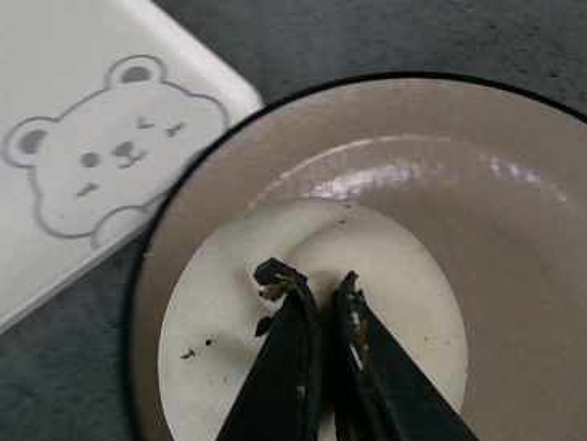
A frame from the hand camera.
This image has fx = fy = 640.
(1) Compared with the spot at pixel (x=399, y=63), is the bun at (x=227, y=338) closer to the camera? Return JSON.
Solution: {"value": true}
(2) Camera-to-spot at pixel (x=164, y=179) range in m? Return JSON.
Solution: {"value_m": 0.321}
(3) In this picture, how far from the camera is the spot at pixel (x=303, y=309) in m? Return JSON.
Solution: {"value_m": 0.092}
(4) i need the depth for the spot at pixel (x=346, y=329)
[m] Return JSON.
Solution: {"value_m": 0.088}
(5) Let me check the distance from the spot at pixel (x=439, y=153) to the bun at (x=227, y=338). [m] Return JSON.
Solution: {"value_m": 0.194}
